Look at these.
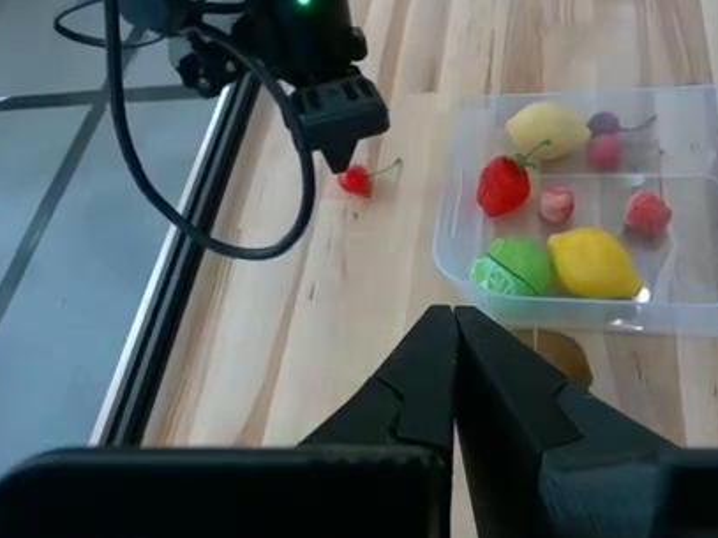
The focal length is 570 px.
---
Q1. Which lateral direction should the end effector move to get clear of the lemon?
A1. left

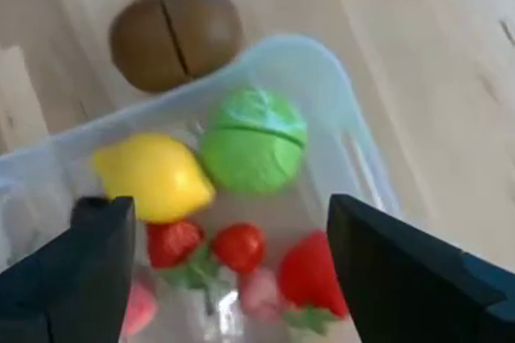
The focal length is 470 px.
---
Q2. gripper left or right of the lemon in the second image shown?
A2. right

